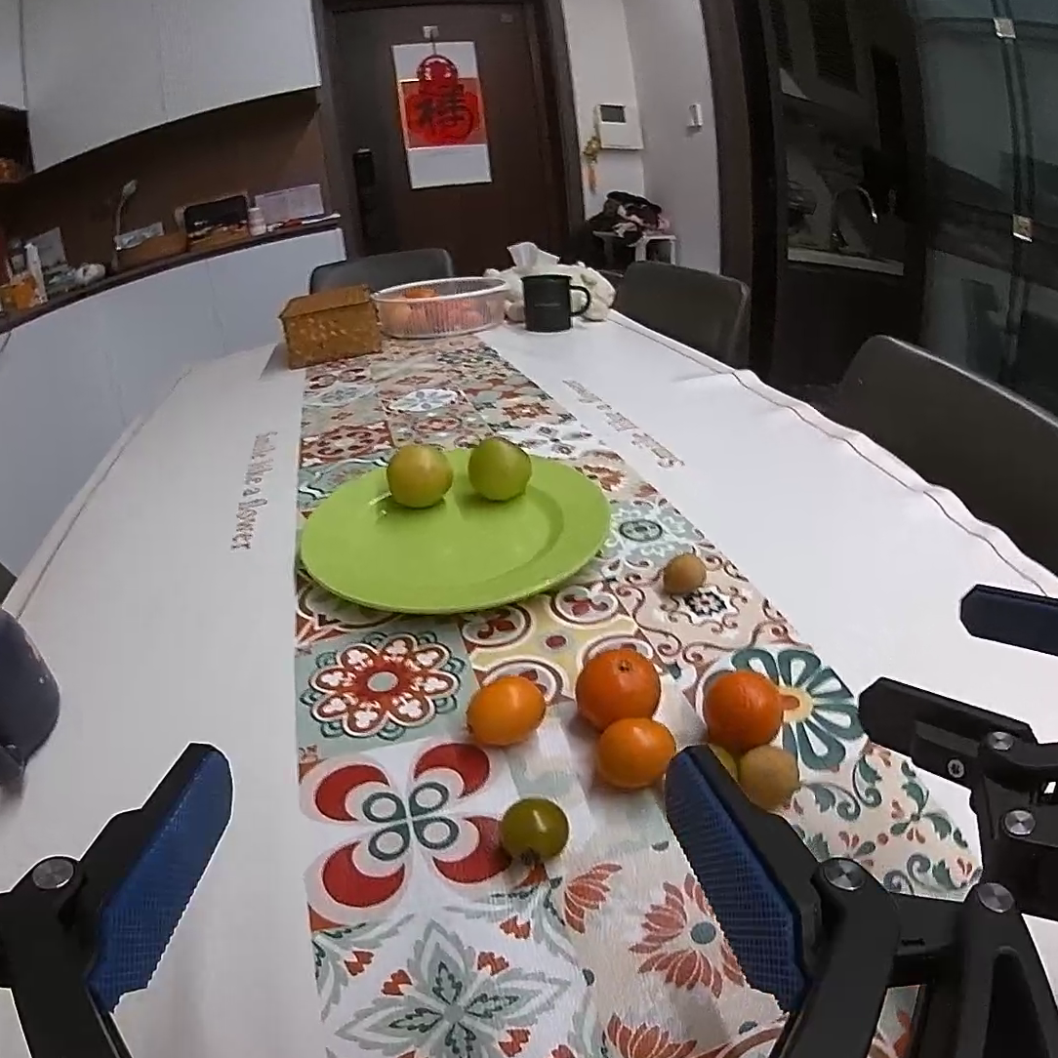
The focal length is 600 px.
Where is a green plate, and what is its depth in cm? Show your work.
Position in the image: (467, 552)
Opposite edges: (302, 531), (606, 531)
Apparent size = 606 - 302 = 304 px
Actual size ≈ 21.6 cm
Depth = focal length * actual size / apparent size = 600 * 21.6 / 304 = 42.6 cm
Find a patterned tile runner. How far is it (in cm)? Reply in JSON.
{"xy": [560, 1028], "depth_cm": 16.9}
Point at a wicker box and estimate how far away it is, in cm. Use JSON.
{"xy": [333, 323], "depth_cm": 90.8}
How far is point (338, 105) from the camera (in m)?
1.731
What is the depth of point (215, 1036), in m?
0.171
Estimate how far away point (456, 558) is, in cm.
40.9
